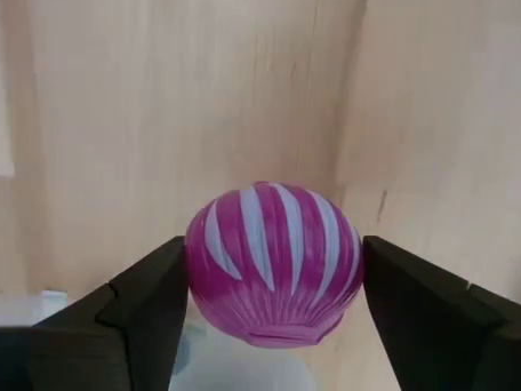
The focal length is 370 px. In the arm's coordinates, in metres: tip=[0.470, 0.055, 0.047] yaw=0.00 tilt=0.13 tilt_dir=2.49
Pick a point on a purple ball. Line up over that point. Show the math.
Purple ball: at (274, 260)
Where the gripper would land: (282, 251)
Error right in the image ≈ -0.001 m
Error up in the image ≈ 0.007 m (as if seen from straight overhead; perspective puts the point's pixel below the landing spot)
Image right, in the arm's axes = (cos(yaw), sin(yaw)) = (cos(0.00), sin(0.00)) = (1.000, 0.000)
Image up, in the arm's axes = (-sin(yaw), cos(yaw)) = (0.000, 1.000)
Move = error right × image right + error up × image up = -0.001 × (1.000, 0.000) + 0.007 × (0.000, 1.000) = (-0.001, 0.007) m
New position = tip + move = (0.470, 0.055) + (-0.001, 0.007) = (0.469, 0.062) m
Length of the move = √((-0.001)² + 0.007²) = 0.007 m
Lined up before moving (within 0.02 m)? 0.007 < 0.02, so yes
